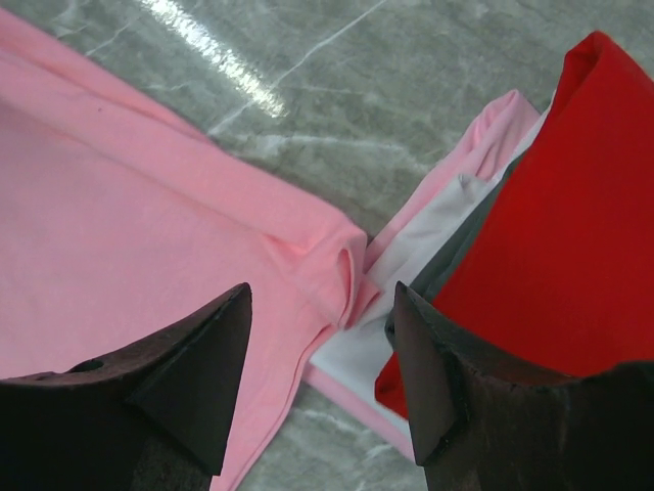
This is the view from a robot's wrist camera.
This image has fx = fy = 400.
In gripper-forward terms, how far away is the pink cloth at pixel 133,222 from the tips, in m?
0.090m
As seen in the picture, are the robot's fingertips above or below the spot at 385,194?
Below
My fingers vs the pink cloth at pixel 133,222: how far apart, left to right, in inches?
Left: 4.8in
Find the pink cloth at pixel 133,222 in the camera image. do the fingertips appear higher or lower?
Lower
